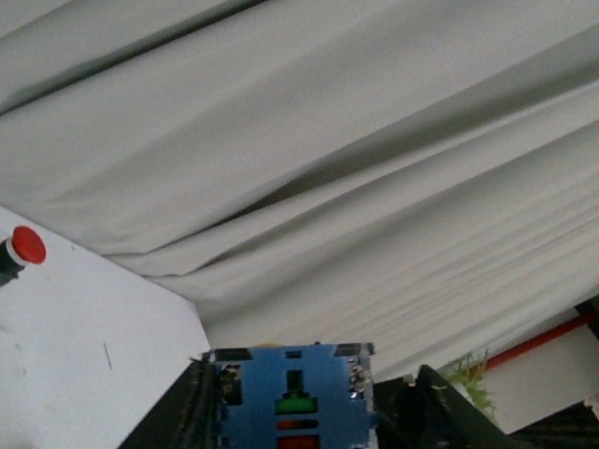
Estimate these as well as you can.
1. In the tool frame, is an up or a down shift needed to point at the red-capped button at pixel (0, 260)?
down
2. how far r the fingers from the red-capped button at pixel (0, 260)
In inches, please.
16.5 inches
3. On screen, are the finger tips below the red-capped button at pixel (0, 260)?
yes
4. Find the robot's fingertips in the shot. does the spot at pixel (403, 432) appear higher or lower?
lower
